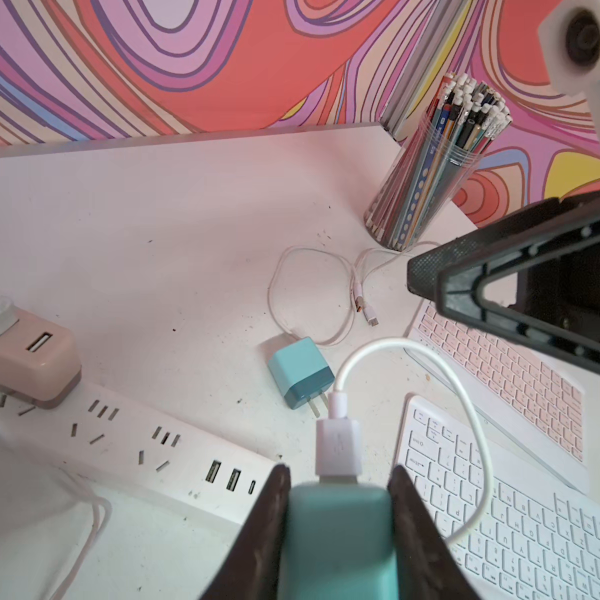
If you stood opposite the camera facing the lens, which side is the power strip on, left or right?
right
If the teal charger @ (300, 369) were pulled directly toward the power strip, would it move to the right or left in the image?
left
